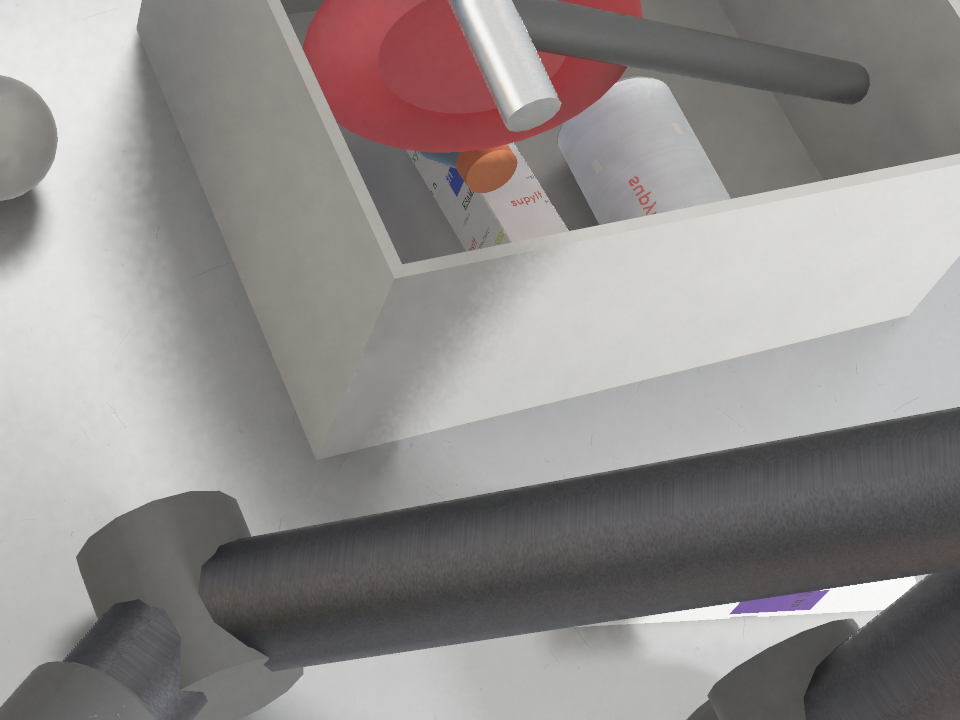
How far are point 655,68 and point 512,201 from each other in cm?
13.8

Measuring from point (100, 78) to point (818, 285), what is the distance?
42.7 cm

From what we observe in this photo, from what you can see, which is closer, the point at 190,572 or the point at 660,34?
the point at 190,572

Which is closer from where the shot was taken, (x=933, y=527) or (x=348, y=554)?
(x=933, y=527)

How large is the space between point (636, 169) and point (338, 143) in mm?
241

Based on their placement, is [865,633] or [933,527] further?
[865,633]

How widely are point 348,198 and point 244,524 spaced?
15.9 cm

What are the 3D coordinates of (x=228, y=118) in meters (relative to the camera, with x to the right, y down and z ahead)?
(-0.134, -0.128, 0.990)

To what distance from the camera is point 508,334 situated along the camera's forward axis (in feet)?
3.083

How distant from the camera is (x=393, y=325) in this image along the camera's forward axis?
34.63 inches

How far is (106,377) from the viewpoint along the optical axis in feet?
3.175

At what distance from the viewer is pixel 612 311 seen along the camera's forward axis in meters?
0.967

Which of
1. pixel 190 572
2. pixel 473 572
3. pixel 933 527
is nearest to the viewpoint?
pixel 933 527

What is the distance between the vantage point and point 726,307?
40.30 inches

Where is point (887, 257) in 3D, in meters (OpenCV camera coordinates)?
(0.231, -0.058, 1.056)

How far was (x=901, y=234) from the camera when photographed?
1.035 metres

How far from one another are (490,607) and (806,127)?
53.8 centimetres

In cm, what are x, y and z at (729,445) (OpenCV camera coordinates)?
(14.2, 4.9, 105.8)

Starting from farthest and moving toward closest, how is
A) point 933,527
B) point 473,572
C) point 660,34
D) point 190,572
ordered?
point 660,34
point 190,572
point 473,572
point 933,527

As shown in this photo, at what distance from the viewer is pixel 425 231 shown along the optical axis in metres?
1.075

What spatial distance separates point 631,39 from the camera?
35.83 inches

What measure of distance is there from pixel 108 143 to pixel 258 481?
225 millimetres

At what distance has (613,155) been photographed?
1.066 m
